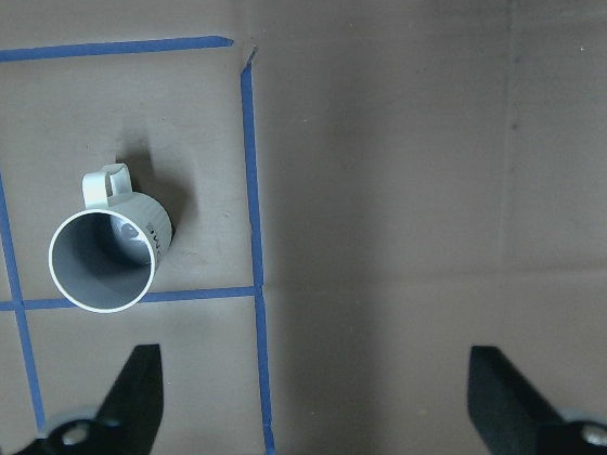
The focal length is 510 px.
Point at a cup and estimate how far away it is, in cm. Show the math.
Pixel: (106, 249)
Opposite edges: (78, 304), (137, 193)
Span in the image = √((137 − 78)² + (304 − 193)²) = 126 px
Physical span ≈ 10.8 cm
Distance from the camera = focal length × physical span ÷ span in the image = 510 × 10.8 ÷ 126 = 43.7 cm
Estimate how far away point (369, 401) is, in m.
0.527
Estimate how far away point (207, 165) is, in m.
0.468
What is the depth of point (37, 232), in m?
0.482
